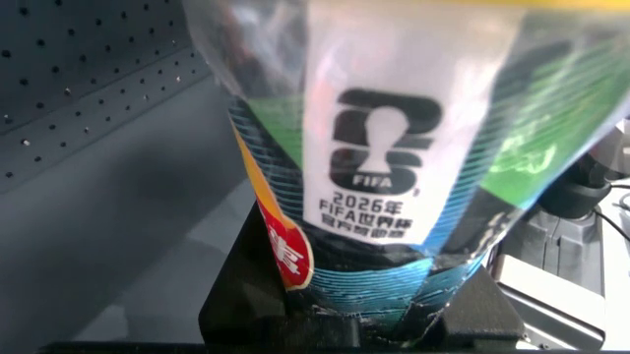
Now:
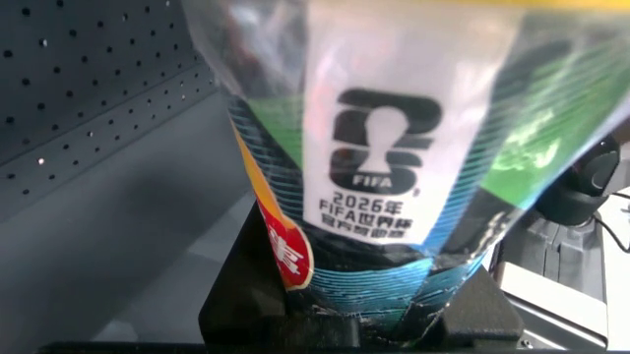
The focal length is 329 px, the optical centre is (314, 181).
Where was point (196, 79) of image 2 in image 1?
[192, 59]
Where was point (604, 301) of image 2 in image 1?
[603, 295]
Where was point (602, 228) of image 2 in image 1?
[603, 221]
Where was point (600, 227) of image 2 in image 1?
[601, 220]
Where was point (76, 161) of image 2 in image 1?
[63, 143]
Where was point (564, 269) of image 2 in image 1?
[563, 263]
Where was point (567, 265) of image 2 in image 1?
[566, 258]
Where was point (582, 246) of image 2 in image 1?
[581, 239]
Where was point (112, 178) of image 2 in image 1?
[103, 162]
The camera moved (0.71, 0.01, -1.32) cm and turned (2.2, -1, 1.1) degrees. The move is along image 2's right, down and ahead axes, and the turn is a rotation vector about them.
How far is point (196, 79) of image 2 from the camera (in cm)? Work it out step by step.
In image 1: (192, 59)
Lens distortion: small
Corrected for the turn = (192, 59) rotated by (-2.2, 1, -1.1) degrees = (198, 76)
Shift in y = 76 - 79 = -3 px, too small to triangulate
Depth: about 42.4 cm
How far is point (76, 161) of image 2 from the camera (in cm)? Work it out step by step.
In image 1: (63, 143)
Lens distortion: small
Corrected for the turn = (63, 143) rotated by (-2.2, 1, -1.1) degrees = (72, 161)
Shift in x = 72 - 76 = -4 px, too small to triangulate
Depth: about 32.1 cm
